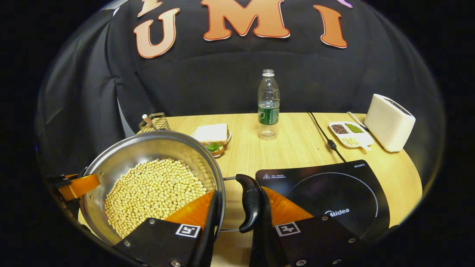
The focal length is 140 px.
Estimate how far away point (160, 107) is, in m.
0.692
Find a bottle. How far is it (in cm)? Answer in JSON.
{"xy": [268, 89], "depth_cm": 34.4}
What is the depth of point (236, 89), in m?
0.602
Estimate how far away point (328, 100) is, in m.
0.572
